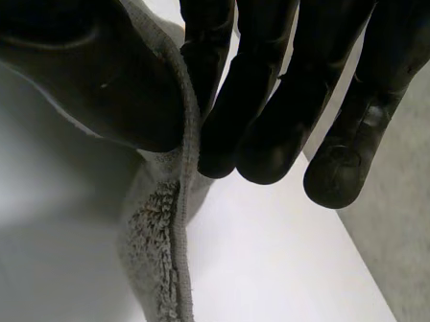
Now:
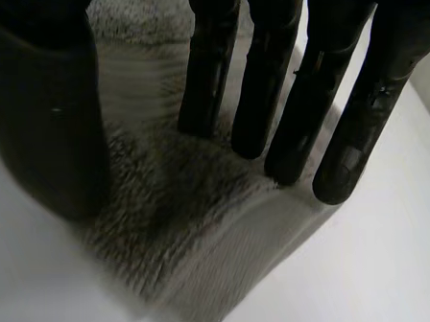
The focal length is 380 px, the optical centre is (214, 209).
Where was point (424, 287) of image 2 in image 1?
out of view
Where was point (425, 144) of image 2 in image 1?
[350, 302]
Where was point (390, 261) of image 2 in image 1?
out of view
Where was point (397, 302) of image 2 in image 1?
out of view
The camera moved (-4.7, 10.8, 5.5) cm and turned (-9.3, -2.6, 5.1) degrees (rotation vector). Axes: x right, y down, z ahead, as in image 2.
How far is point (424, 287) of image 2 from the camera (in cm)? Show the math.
Match in image 1: out of view, so can't triangulate
Depth by eye ≈ 27.8 cm
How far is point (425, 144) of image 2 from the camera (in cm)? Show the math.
Match in image 1: (350, 302)
Lens distortion: small
Corrected for the turn = (350, 302) rotated by (9.3, 2.6, -5.1) degrees = (371, 227)
Parallax in y = 227 - 144 = 83 px
Pixels from centre = 227 - 209 = 18 px
Depth = (focal length × move down - pixels from centre × move ahead) / parallax = (380 × 10.8 - 18 × 5.5) / 83 = (4104 - 99) / 83 = 4005 / 83 = 48.3 cm
